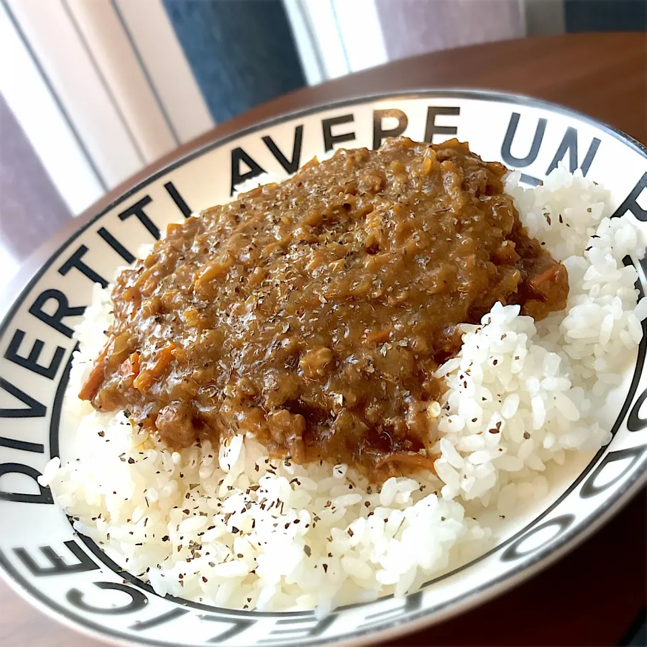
Q: Is the white rice less than 60 centimetres from the camera?
A: yep
Q: Camera distance of the minced meat in curry?
A: 29.5 centimetres
Q: how far away is the surface at (54, 408) from the camera in this shot
A: 33.8 centimetres
Q: What's the z-distance of the surface at (371, 285) from the camera?
A: 29.4 centimetres
Q: Could you estimate how far the surface at (166, 342) is from the camera?
A: 31.0 centimetres
Q: Camera distance of the surface at (222, 443)?
A: 30.1 centimetres
